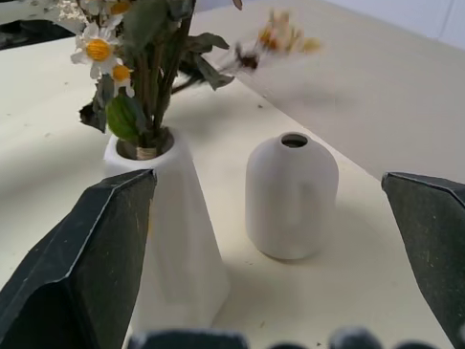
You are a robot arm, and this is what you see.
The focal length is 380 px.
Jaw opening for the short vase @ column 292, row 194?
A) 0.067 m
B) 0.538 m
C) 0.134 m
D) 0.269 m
A)
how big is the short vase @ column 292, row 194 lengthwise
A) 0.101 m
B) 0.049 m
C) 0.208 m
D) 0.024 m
A)
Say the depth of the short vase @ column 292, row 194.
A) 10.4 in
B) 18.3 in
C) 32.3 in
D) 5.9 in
A)
